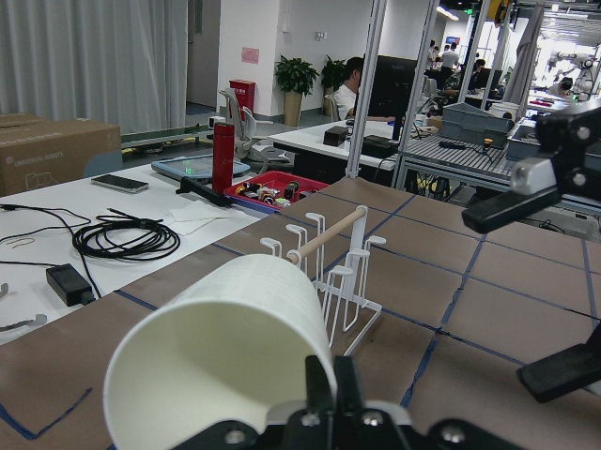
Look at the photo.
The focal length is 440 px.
Given the spot at pixel [470, 341] and the spot at pixel [274, 378], the farther one from the lens is the spot at pixel [470, 341].
Looking through the camera, the spot at pixel [64, 360] is about 22 in away.
The depth of the spot at pixel [509, 241] is 44 in.
Along the camera's viewing axis, the spot at pixel [57, 417] is 19 in out.
By my estimate, the spot at pixel [401, 240] is 41 in from the camera.
